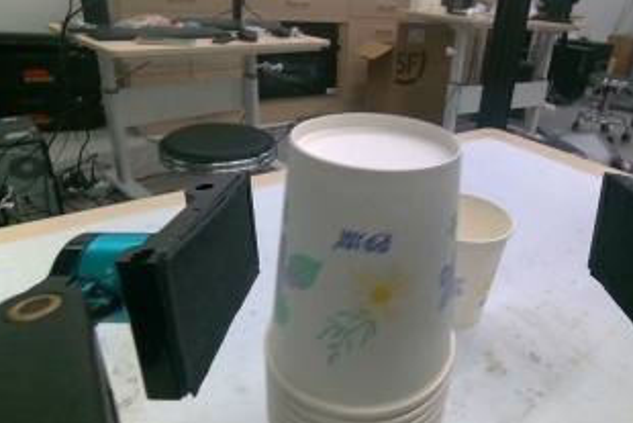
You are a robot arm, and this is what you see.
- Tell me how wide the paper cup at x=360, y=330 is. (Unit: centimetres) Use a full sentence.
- The width across the paper cup at x=360, y=330 works out to 5.3 centimetres.
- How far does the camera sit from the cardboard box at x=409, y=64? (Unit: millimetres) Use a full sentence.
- The z-distance from the camera to the cardboard box at x=409, y=64 is 2577 millimetres.
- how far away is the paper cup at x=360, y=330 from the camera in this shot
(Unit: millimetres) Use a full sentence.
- The camera is separated from the paper cup at x=360, y=330 by 129 millimetres.
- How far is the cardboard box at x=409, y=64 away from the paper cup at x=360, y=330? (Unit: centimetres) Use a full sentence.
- The paper cup at x=360, y=330 lies at a distance from the cardboard box at x=409, y=64 of about 257.2 centimetres.
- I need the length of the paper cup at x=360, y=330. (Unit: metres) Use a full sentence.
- The estimated length of the paper cup at x=360, y=330 is 0.097 metres.
